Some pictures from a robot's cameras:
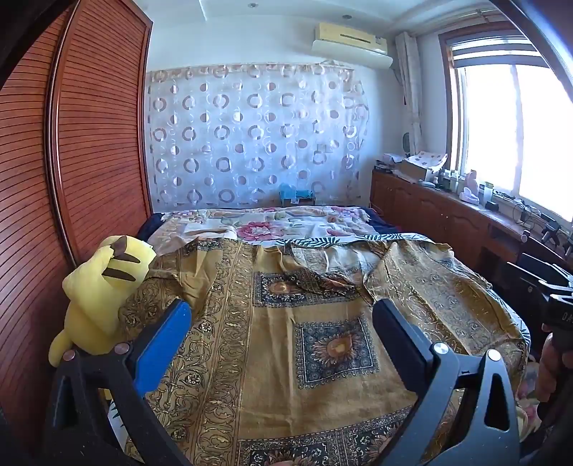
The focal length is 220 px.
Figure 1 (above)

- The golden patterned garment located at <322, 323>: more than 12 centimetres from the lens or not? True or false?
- True.
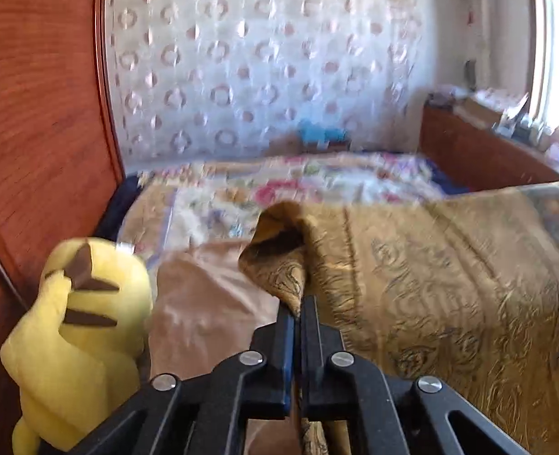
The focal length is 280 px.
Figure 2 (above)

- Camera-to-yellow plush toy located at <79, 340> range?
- It's roughly 28.6 centimetres from the lens.
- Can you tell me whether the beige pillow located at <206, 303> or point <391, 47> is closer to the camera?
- The beige pillow located at <206, 303>, I think.
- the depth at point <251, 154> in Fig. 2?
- The camera is 189.4 centimetres from point <251, 154> in Fig. 2.
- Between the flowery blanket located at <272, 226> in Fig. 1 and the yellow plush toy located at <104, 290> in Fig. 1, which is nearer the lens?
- It looks like the yellow plush toy is nearer.
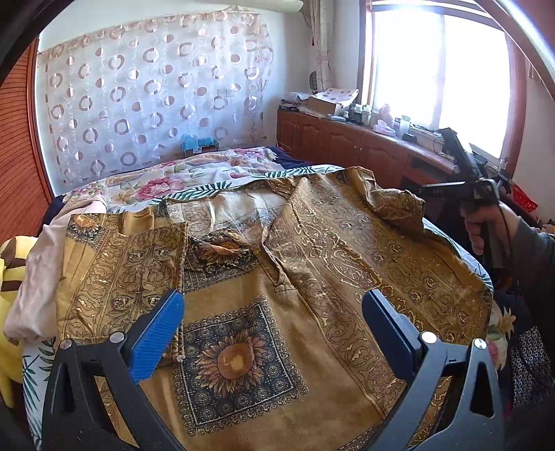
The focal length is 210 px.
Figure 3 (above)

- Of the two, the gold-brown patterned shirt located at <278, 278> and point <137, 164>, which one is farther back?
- I'd go with point <137, 164>.
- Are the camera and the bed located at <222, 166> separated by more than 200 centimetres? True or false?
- False.
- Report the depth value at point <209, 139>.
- 172.8 centimetres from the camera.
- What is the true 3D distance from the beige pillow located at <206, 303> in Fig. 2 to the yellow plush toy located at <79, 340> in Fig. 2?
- Estimated: 22.6 centimetres.
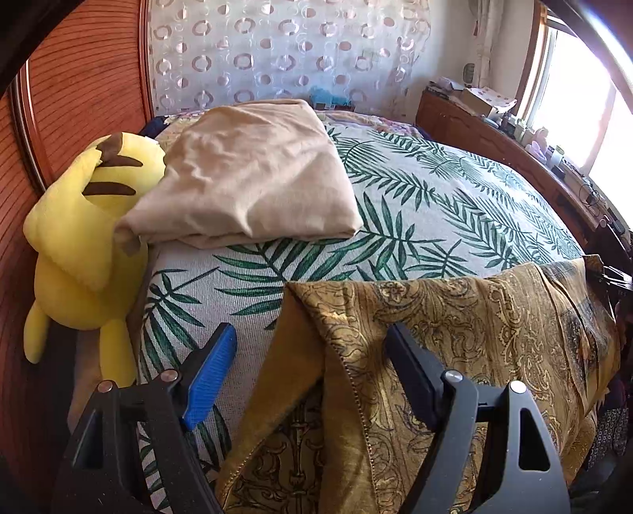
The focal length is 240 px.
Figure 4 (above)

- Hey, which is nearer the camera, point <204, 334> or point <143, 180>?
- Pretty sure it's point <204, 334>.
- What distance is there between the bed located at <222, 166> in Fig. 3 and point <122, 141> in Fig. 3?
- Looks like 112.2 centimetres.
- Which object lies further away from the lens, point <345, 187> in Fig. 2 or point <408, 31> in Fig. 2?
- It would be point <408, 31> in Fig. 2.
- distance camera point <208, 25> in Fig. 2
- It's roughly 138.3 centimetres from the lens.
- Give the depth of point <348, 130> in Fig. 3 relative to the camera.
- 140.5 centimetres or so.
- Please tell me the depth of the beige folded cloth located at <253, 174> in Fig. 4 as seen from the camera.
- The depth is 15.2 centimetres.
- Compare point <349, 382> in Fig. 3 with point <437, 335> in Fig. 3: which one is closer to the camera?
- Point <349, 382> in Fig. 3, it seems.
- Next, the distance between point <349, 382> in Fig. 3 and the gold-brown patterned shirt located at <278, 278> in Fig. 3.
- That's roughly 11.9 centimetres.
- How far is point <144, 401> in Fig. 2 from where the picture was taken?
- It's roughly 5.8 centimetres from the lens.
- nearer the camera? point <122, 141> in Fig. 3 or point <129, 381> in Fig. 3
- It looks like point <129, 381> in Fig. 3 is nearer.
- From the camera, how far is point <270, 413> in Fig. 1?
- Approximately 16.2 centimetres.
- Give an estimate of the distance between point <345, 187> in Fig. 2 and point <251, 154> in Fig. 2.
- 103.0 centimetres
